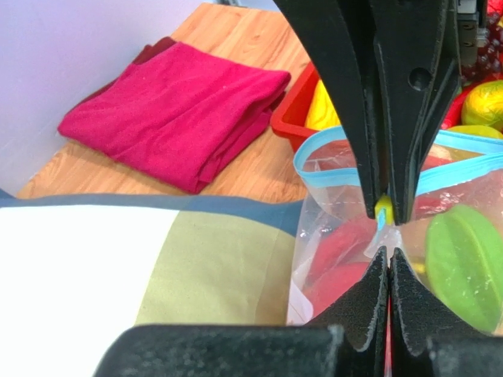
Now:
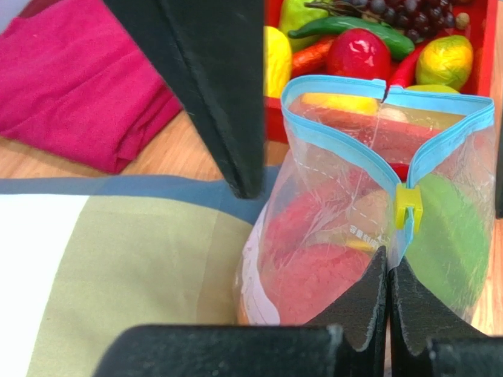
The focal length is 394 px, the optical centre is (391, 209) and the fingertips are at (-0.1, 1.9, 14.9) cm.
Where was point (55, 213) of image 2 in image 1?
[151, 223]
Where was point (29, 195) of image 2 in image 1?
[132, 207]
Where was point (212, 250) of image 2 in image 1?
[272, 263]
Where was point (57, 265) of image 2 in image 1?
[153, 264]
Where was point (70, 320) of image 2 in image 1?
[160, 310]
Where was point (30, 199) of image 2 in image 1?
[131, 211]
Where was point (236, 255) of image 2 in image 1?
[289, 268]
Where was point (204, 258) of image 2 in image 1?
[264, 269]
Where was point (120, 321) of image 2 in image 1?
[196, 315]
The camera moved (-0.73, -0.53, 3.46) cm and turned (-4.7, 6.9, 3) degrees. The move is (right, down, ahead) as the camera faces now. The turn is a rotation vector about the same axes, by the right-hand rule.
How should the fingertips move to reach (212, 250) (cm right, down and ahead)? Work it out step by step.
Match in image 1: (272, 263)
Lens distortion: small
With the camera's turn undone = (272, 263) rotated by (4.7, -6.9, -3) degrees = (222, 240)
Shift in x = 222 - 212 = 10 px
Pixels from centre = 222 - 391 = -169 px
Depth = (focal length * move right - pixels from centre * move ahead) / shift = (394 * (-0.73) - (-169) * 3.46) / 10 = (-287.62 - (-584.74)) / 10 = 297.12 / 10 = 29.7 cm
Right of the camera = (x - centre x) * depth / focal length = (212 - 391) * 29.7 / 394 = -13.5 cm
Down from the camera = (y - centre y) * depth / focal length = (250 - 209) * 29.7 / 394 = 3.1 cm
Offset = (right, down, depth) - fingertips = (-13.5, 3.1, 29.7) - (-0.1, 1.9, 14.9) = (-13.4, 1.2, 14.8) cm
Between the fingers? no
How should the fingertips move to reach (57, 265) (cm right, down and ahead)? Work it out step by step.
Match in image 1: (153, 264)
Lens distortion: too large to triangulate
Depth: about 23.3 cm
Right of the camera: about -20.1 cm
Down from the camera: about 3.4 cm
Offset = (right, down, depth) - fingertips = (-20.1, 3.4, 23.3) - (-0.1, 1.9, 14.9) = (-20.0, 1.5, 8.4) cm
Between the fingers? no
